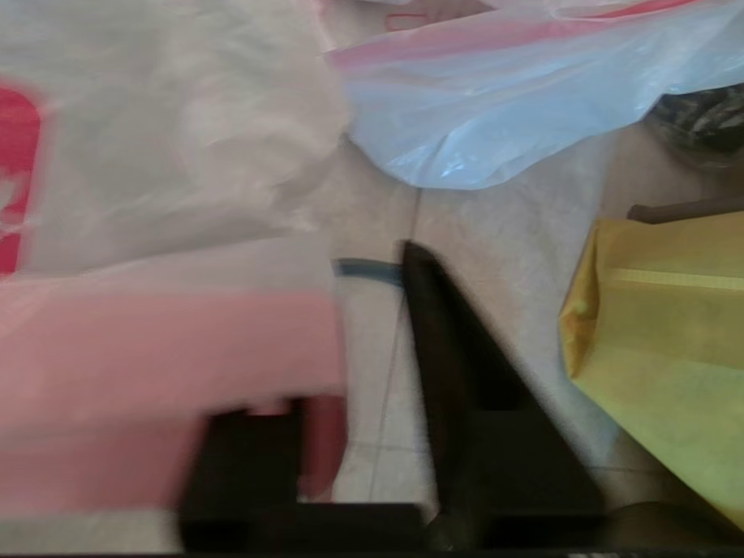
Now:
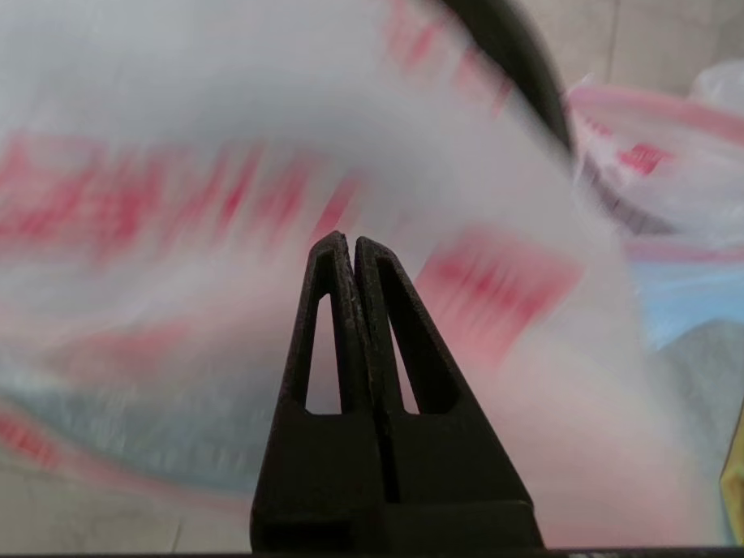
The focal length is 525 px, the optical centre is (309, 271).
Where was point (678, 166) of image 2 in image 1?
out of view
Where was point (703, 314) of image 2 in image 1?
[544, 126]
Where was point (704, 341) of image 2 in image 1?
[556, 177]
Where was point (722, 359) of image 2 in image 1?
[571, 195]
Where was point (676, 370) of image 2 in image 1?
[525, 207]
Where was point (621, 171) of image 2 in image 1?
out of view
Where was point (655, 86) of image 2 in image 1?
out of view
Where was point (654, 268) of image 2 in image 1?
[486, 60]
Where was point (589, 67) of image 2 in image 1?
out of view
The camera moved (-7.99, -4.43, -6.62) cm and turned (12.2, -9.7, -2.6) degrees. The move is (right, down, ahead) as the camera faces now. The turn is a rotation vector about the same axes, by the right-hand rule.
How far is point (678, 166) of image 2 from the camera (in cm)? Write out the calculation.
Match in image 1: out of view, so can't triangulate
Depth ~ 38.0 cm
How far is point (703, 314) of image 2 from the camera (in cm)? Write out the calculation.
Match in image 1: (544, 126)
Lens distortion: too large to triangulate
Depth ~ 35.9 cm
